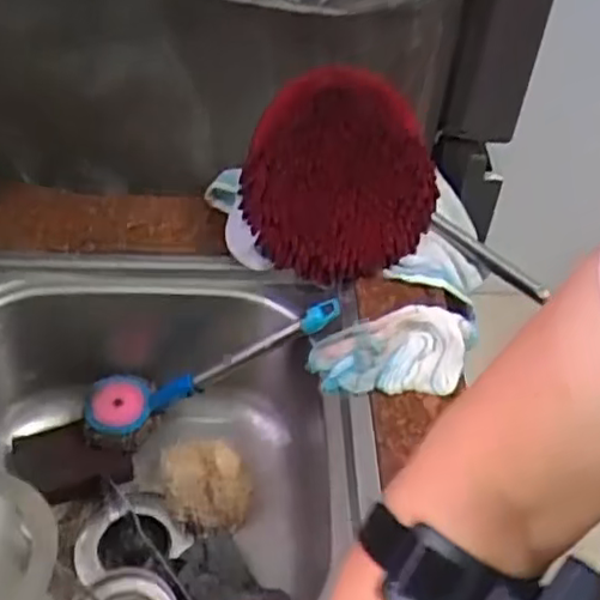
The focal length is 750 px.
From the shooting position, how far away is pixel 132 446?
730 mm

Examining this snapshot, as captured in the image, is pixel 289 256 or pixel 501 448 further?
pixel 289 256

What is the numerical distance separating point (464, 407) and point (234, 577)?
392mm

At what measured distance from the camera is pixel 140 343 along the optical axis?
740 mm

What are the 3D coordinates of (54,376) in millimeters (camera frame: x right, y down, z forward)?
(-244, 76, 742)

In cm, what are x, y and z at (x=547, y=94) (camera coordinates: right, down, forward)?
(23.6, -19.6, 70.7)

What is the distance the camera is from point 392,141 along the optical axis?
677 mm

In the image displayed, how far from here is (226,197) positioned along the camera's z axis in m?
0.740

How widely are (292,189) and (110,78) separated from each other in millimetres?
257

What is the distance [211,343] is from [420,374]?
23.0 centimetres

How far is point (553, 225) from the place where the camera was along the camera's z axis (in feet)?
2.674

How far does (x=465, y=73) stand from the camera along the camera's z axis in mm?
703

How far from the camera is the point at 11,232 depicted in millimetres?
698

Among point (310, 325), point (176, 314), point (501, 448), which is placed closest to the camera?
point (501, 448)

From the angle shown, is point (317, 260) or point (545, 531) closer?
point (545, 531)

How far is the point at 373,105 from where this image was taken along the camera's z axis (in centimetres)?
67.3

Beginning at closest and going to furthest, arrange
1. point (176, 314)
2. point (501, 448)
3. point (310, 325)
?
1. point (501, 448)
2. point (310, 325)
3. point (176, 314)

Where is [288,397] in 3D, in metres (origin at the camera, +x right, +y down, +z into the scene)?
(-0.012, 0.098, 0.754)

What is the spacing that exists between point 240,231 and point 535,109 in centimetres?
30.9

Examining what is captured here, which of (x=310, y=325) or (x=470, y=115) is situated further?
(x=470, y=115)

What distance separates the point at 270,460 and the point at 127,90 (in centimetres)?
44.8

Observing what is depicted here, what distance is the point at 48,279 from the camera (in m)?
0.688

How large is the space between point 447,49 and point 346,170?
15.2 cm
